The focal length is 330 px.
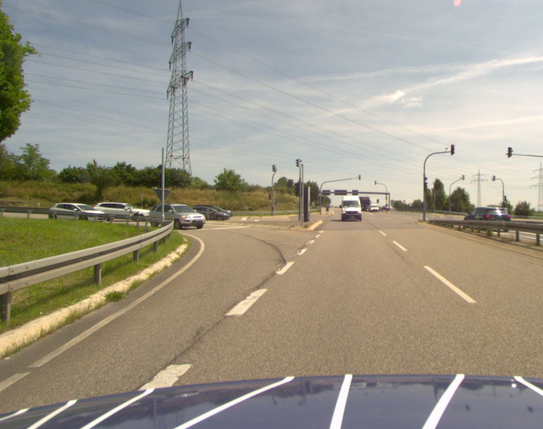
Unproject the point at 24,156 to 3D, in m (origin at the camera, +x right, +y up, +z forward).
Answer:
(-36.86, 9.13, 62.17)

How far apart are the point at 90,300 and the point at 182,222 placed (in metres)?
16.7

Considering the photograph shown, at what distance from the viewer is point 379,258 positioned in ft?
31.6

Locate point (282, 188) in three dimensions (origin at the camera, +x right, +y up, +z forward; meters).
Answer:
(3.25, 5.96, 77.17)

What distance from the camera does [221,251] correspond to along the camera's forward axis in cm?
1310

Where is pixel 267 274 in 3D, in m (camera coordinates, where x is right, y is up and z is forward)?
(-0.01, -1.50, 8.50)

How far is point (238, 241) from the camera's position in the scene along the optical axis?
53.2ft

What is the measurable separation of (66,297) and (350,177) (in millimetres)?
49206

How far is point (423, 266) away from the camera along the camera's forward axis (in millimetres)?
8079

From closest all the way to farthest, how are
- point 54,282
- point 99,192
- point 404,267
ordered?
1. point 54,282
2. point 404,267
3. point 99,192

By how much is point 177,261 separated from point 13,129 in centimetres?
637

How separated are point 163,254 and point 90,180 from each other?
2297 inches

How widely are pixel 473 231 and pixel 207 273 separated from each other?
1231cm

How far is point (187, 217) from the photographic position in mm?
23396

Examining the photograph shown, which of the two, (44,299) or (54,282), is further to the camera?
(44,299)

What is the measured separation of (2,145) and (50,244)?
11.1 ft

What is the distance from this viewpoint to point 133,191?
6104cm

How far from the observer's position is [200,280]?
27.1 feet

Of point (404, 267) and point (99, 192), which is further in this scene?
point (99, 192)

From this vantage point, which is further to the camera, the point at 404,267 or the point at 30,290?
the point at 404,267

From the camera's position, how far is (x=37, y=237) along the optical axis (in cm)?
1397

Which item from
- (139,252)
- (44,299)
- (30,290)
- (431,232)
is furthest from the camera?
(431,232)

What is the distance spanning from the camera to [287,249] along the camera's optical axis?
13.2 m
